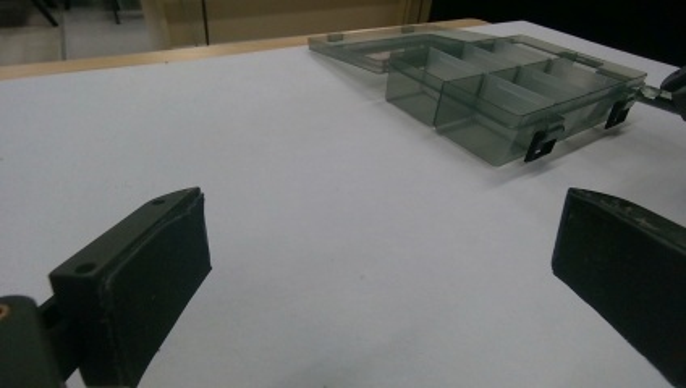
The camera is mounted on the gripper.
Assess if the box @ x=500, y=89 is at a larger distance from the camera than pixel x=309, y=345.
Yes

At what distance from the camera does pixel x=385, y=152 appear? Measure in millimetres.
Around 256 millimetres

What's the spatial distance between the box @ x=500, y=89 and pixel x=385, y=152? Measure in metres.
Around 0.107 metres

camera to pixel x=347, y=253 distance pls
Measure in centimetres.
Around 18.1 centimetres

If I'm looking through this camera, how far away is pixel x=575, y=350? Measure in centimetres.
Around 14.8 centimetres

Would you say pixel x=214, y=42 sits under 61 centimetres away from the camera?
No

